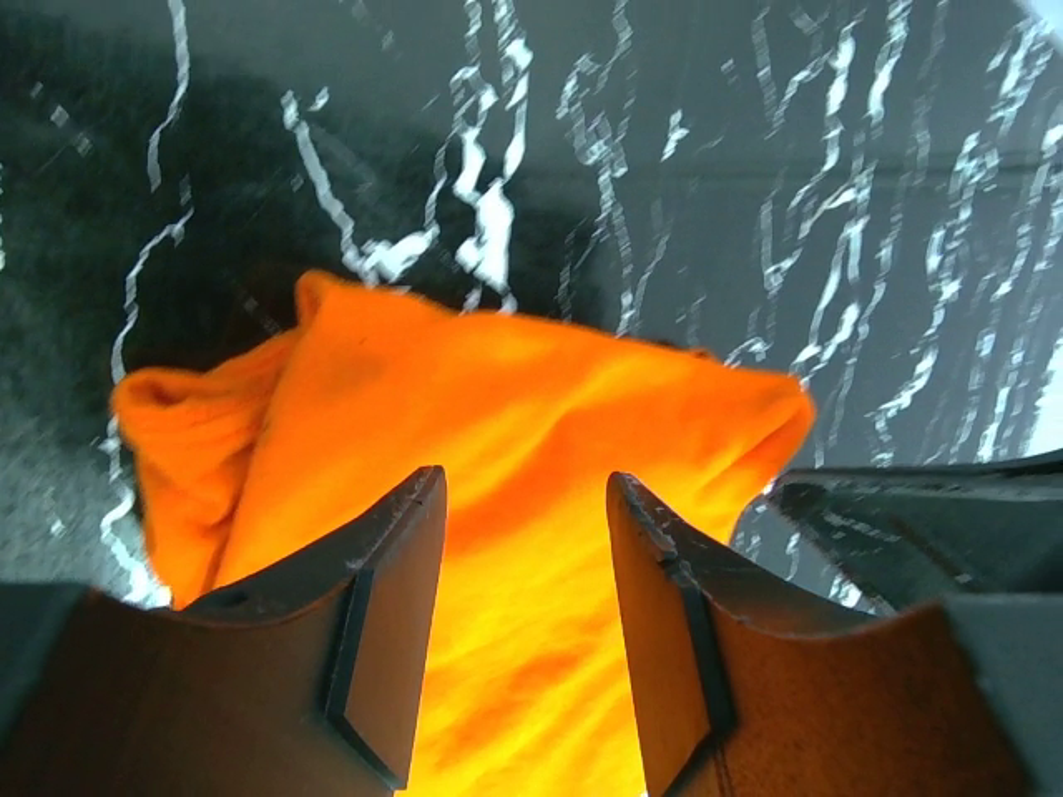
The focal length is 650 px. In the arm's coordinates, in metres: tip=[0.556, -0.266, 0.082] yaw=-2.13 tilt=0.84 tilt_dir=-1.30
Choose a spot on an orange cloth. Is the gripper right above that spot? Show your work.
Orange cloth: pixel (268, 449)
Where the gripper would land: (449, 445)
Offset right in the picture ≈ -0.046 m
Offset up in the picture ≈ 0.008 m
Picture right, in the arm's axes = (cos(yaw), sin(yaw)) = (cos(-2.13), sin(-2.13)) = (-0.531, -0.848)
Picture up, in the arm's axes = (-sin(yaw), cos(yaw)) = (0.848, -0.531)
Move = offset right · picture right + offset up · picture up = -0.046 · (-0.531, -0.848) + 0.008 · (0.848, -0.531) = (0.031, 0.035) m
Target = tip + move = (0.556, -0.266) + (0.031, 0.035) = (0.587, -0.231) m
Distance to move = √(0.031² + 0.035²) = 0.047 m
Lined up (within 0.02 m)? 0.047 ≥ 0.02, so no
